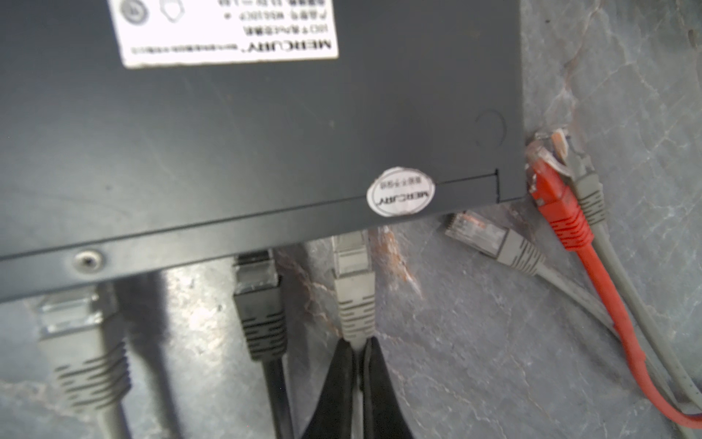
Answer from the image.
Prompt: Between the plug at (353,273) and point (596,55), what's the distance? Use centimetres.
Response: 13.9 cm.

Prompt: How far away does the plug at (353,273) sit from the point where this was shot? Use centimetres.
Response: 8.1 cm.

Prompt: How much more depth does point (627,366) have than point (596,55)? Use centimetres.
Response: 2.8 cm.

Prompt: what depth is point (522,215) at
Use centimetres.
Response: 10.9 cm.

